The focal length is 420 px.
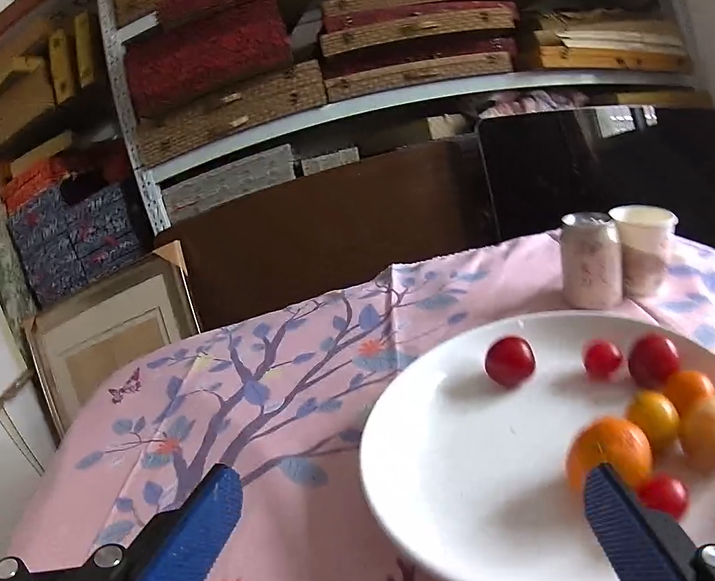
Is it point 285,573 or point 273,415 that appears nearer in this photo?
point 285,573

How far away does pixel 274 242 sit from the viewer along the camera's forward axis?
1.150 m

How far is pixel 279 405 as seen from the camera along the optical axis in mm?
378

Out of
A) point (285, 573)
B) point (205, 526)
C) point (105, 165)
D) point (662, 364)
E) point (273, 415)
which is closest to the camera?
point (205, 526)

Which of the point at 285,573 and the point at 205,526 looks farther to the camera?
the point at 285,573

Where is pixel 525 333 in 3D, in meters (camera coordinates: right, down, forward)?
(0.138, 0.033, 0.326)

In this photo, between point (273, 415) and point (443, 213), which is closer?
point (273, 415)

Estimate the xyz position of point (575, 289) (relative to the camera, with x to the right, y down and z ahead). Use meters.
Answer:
(0.218, -0.006, 0.382)

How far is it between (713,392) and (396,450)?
214mm

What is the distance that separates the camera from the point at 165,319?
110.2 cm

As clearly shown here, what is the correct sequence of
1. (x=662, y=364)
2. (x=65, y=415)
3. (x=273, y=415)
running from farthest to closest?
1. (x=65, y=415)
2. (x=273, y=415)
3. (x=662, y=364)

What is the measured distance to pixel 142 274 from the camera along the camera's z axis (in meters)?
1.097

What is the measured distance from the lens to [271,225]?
1.142 meters

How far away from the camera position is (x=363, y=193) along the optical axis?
1.130 m

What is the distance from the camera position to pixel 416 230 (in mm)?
1150

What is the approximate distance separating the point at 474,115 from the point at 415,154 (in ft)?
0.946

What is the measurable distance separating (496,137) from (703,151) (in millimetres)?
773

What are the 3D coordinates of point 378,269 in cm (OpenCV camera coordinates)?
(5.7, -5.9, 117.1)

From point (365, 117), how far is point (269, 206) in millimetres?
405

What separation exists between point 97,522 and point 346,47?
114.2 centimetres

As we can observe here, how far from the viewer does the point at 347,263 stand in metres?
1.165

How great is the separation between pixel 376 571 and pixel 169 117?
1.184 meters

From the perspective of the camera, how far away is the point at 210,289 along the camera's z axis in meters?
1.157
